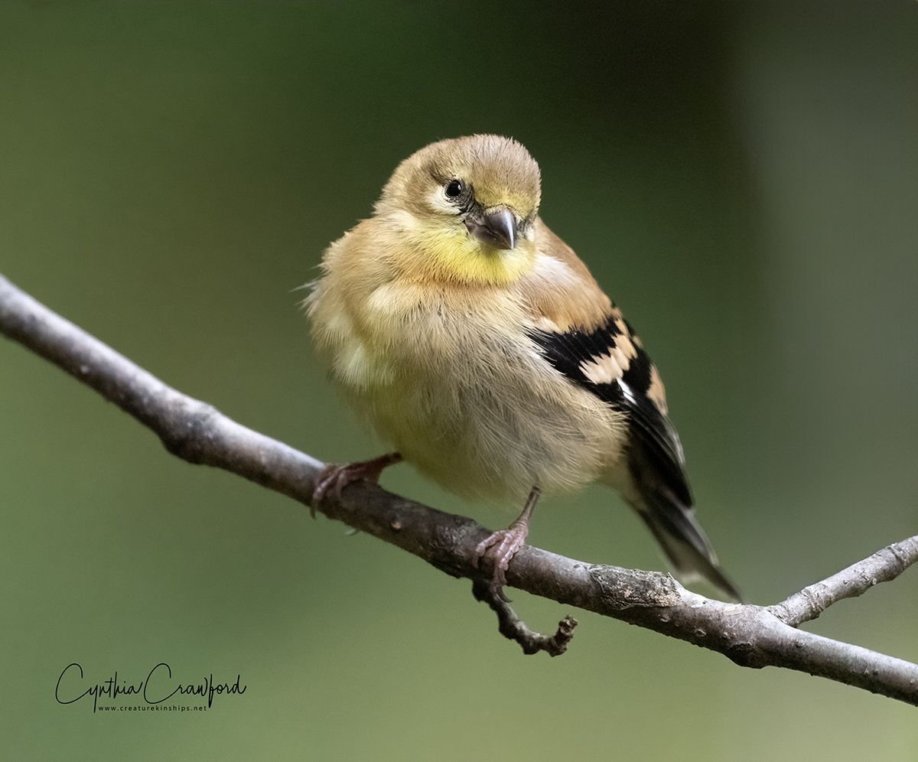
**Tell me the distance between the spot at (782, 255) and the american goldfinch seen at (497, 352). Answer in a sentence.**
It's about 10.9 centimeters.

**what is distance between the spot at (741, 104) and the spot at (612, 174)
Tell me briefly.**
3.5 centimeters

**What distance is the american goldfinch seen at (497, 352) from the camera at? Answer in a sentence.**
Its depth is about 18.2 centimeters.

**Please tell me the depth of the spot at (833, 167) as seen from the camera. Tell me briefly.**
25.4 centimeters.

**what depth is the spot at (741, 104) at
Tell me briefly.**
24.9 centimeters.

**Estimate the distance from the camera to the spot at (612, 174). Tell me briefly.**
24.6 centimeters from the camera.

